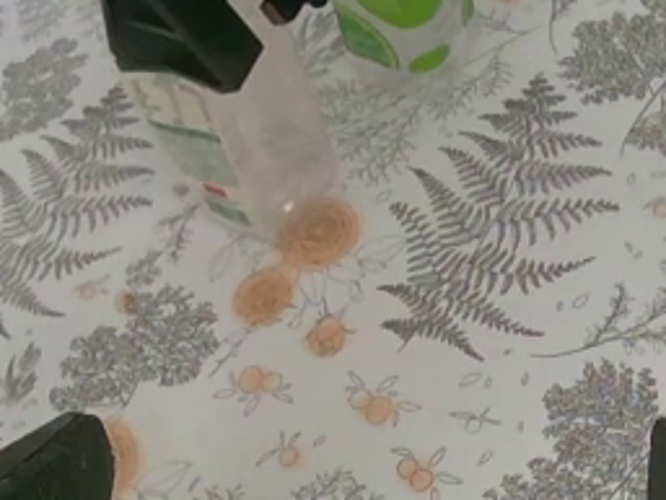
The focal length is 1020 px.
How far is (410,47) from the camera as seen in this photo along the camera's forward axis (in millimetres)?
485

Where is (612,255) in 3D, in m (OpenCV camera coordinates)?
(0.124, 0.003, 0.447)

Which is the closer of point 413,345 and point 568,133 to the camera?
point 413,345

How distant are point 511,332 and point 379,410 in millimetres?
67

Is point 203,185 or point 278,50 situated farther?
point 203,185

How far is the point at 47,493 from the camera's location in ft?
0.43

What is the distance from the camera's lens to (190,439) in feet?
1.46

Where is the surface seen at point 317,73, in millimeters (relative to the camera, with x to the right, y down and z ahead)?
(-8, -93, 544)

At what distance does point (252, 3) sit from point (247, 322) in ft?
0.57

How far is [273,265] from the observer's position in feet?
1.59

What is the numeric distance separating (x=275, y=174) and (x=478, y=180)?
9.7cm

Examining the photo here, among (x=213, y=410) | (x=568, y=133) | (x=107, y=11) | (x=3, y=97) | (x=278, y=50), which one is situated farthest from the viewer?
(x=3, y=97)

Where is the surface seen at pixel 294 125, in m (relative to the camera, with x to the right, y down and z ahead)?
(-0.017, -0.055, 0.458)

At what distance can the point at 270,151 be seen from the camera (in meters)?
0.45

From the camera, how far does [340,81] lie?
0.54 metres

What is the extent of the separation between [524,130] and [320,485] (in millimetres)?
199

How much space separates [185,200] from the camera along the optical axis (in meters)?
0.52

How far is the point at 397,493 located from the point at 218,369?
0.10m

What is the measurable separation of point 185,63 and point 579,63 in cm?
23.0

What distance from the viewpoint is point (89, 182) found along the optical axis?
0.54 metres

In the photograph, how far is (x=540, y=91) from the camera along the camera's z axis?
0.51 m

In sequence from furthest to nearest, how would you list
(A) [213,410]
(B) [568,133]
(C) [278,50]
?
(B) [568,133], (A) [213,410], (C) [278,50]

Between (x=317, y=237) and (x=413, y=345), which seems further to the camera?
(x=317, y=237)
